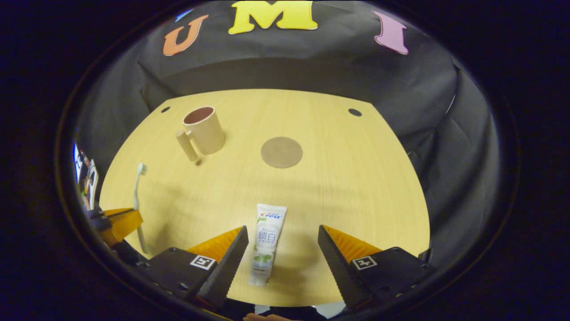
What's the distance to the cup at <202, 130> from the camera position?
About 24.3 cm.
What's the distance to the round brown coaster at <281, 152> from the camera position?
About 31.1 cm.
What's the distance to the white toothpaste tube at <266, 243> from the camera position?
About 16.8 cm.
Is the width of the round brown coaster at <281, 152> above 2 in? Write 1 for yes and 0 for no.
1
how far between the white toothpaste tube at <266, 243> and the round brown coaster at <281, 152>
They're about 21.1 cm apart.
